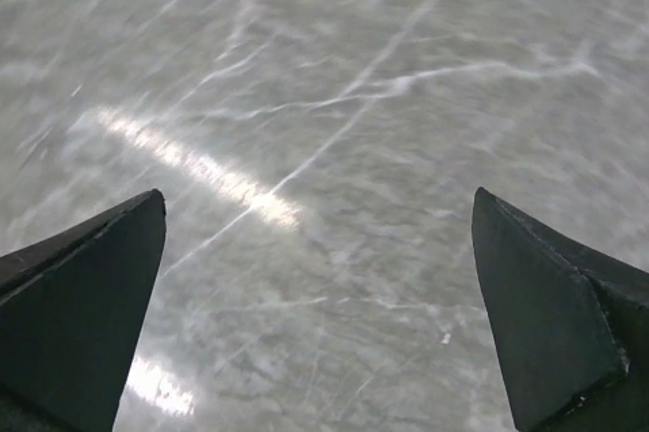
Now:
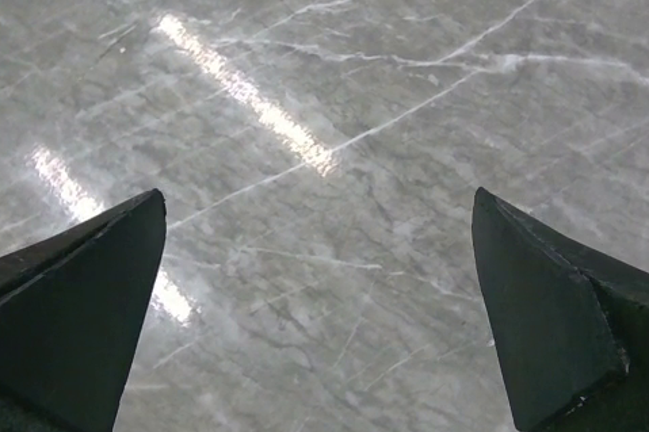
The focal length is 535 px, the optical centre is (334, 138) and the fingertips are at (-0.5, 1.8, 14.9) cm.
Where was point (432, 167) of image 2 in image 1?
[354, 194]
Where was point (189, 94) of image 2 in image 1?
[115, 181]
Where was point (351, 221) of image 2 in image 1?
[291, 262]
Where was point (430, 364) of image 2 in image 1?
[392, 378]
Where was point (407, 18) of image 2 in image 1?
[302, 65]
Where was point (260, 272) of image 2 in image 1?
[217, 332]
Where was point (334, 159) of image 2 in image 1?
[263, 209]
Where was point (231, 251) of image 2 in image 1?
[184, 319]
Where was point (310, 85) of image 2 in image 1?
[227, 147]
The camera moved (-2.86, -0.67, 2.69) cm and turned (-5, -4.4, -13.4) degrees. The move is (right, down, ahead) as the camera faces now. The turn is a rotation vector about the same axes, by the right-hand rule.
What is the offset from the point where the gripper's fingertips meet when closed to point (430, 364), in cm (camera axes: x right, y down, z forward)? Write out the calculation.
Same point in image 1: (392, 378)
Lens distortion: small
Without the rotation = (392, 378) rotated by (5, 4.4, 13.4) degrees = (380, 337)
Shift in x = 380 - 430 = -50 px
Pixels from centre = 380 - 334 = 46 px
Depth = (focal length · move right - pixels from centre · move ahead) / shift = (535 · (-2.86) - 46 · 2.69) / (-50) = (-1530.1 - 123.74) / (-50) = -1653.84 / (-50) = 33.1 cm
Right of the camera ≈ 6.0 cm
Down from the camera ≈ 14.1 cm
From the fingertips = (right, down, depth) - fingertips = (6.0, 14.1, 33.1) - (-0.5, 1.8, 14.9) = (6.5, 12.3, 18.2) cm
Between the fingers? no
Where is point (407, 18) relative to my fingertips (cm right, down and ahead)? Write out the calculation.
Same point in image 1: (302, 65)
Lens distortion: small
Without the rotation = (302, 65) rotated by (5, 4.4, 13.4) degrees = (366, 16)
Shift in x = 366 - 407 = -41 px
Pixels from centre = 366 - 334 = 32 px
Depth = (focal length · move right - pixels from centre · move ahead) / shift = (535 · (-2.86) - 32 · 2.69) / (-41) = (-1530.1 - 86.08) / (-41) = -1616.18 / (-41) = 39.4 cm
Right of the camera = (x - centre x) · depth / focal length = (407 - 334) · 39.4 / 535 = 5.4 cm
Down from the camera = (y - centre y) · depth / focal length = (18 - 138) · 39.4 / 535 = -8.8 cm
From the fingertips = (right, down, depth) - fingertips = (5.4, -8.8, 39.4) - (-0.5, 1.8, 14.9) = (5.9, -10.6, 24.5) cm
Between the fingers? no
